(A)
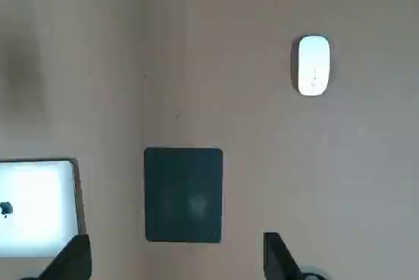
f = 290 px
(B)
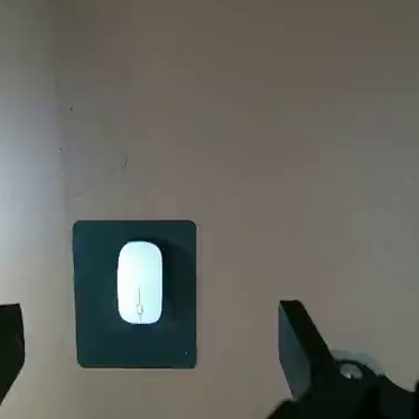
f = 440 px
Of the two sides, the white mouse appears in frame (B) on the left.
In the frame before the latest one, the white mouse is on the right.
